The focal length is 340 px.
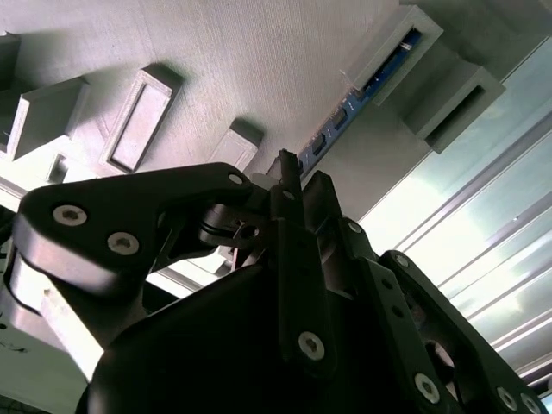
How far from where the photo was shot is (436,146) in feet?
0.480

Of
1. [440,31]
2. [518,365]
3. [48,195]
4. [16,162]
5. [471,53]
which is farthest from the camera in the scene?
[518,365]

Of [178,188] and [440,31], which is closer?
[178,188]

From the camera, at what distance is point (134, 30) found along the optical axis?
0.503 feet

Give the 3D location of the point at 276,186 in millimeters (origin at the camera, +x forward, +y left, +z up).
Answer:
(127, -1, 6)

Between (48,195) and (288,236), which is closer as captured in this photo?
(48,195)

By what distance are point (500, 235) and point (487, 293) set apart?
0.159 feet

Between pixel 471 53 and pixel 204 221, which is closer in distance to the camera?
pixel 204 221

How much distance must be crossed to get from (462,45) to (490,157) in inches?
2.46

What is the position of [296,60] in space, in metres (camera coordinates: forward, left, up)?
(0.155, -0.010, 0.065)

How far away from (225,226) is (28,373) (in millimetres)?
2146

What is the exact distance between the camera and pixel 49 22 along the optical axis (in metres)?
0.154

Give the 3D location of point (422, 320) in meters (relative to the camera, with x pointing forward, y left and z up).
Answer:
(0.105, -0.045, -0.036)

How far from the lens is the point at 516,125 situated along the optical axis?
0.169 m

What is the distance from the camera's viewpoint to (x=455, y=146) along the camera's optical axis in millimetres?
176

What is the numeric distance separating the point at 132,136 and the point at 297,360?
146mm

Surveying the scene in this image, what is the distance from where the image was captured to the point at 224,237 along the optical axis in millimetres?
114

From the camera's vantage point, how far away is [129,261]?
7.0 centimetres

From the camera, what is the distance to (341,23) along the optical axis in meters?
0.146

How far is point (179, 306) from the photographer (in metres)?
0.071

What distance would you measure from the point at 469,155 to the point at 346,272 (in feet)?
0.393

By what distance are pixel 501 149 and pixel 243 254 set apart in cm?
14.9

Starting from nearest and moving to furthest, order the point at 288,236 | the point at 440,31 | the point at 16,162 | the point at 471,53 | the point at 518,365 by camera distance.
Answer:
1. the point at 288,236
2. the point at 440,31
3. the point at 471,53
4. the point at 16,162
5. the point at 518,365
